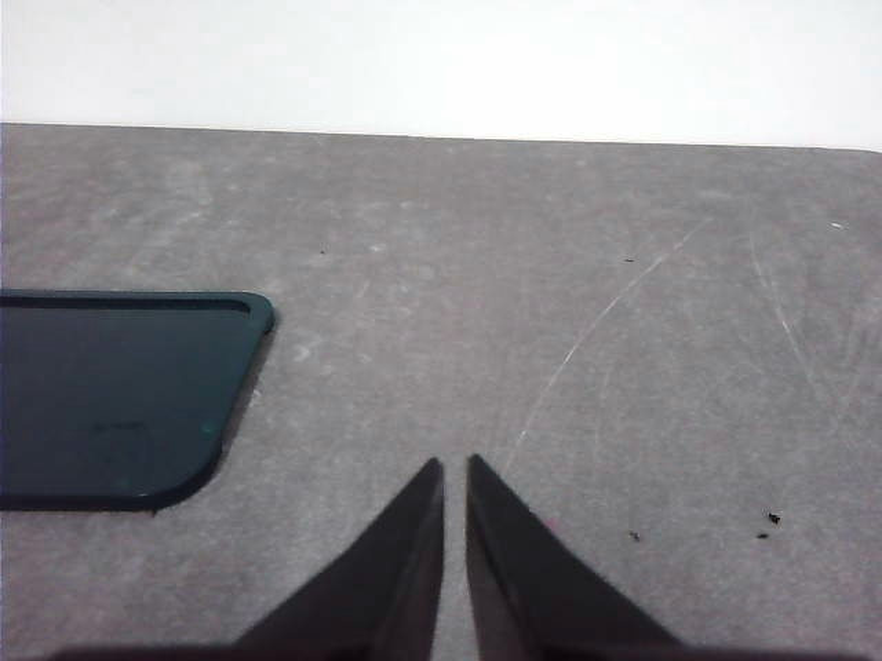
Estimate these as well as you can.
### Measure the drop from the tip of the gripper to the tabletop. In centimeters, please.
~11.4 cm

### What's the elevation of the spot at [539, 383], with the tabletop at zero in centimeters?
~0.0 cm

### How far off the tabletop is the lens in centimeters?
~20.7 cm

